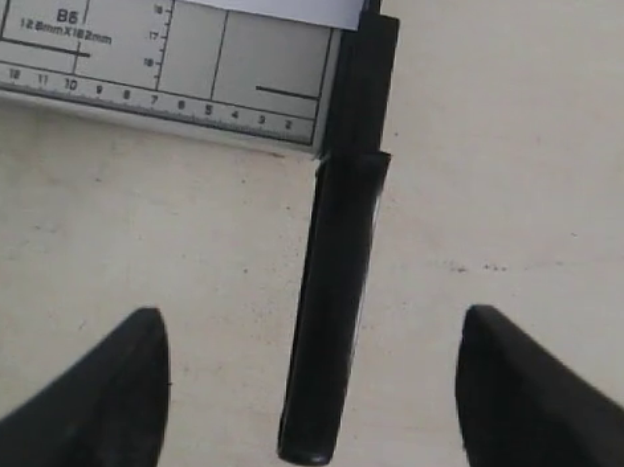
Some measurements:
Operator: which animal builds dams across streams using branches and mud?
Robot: a beaver
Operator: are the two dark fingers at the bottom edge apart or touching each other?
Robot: spread apart
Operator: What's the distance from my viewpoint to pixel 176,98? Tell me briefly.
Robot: Approximately 0.237m.
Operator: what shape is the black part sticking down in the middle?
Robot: it's long, narrow and mostly straight, like a bar.
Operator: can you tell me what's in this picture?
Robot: a paper cutter with a long black handle and printed ruler markings lies on a pale, speckled surface, with two blurry dark gripper fingers at the bottom corners.
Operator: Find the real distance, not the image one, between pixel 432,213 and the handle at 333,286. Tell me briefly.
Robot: Straight line: 0.103m.
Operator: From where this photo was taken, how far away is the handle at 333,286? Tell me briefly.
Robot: 0.194m or so.
